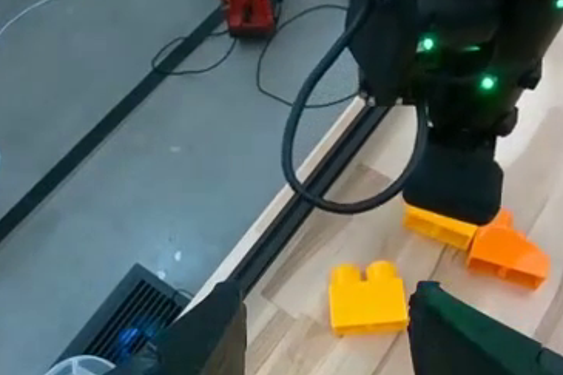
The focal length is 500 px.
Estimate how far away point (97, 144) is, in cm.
170.8
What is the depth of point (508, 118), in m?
0.344
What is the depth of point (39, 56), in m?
1.959
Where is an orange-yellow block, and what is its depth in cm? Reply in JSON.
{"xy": [369, 310], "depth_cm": 42.3}
